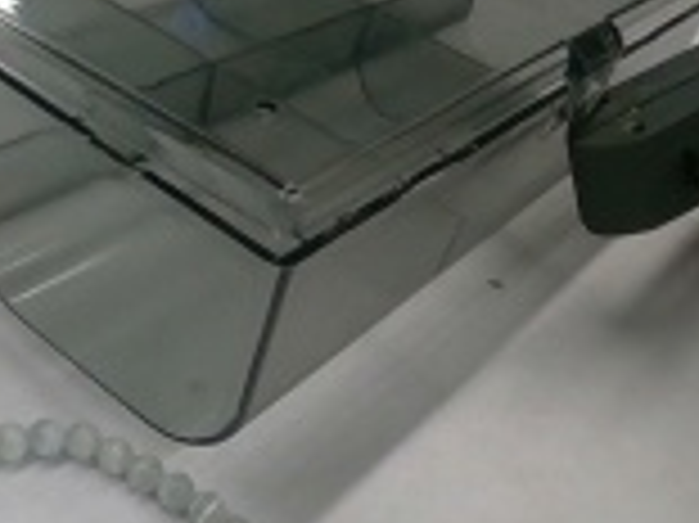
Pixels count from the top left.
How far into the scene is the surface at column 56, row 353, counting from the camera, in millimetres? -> 165
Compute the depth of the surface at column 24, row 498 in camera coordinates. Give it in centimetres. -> 14.4
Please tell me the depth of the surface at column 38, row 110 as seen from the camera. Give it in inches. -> 5.5
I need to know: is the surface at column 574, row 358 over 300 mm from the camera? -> No.
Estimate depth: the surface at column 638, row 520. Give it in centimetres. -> 18.4
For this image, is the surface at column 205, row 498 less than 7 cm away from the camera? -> No.
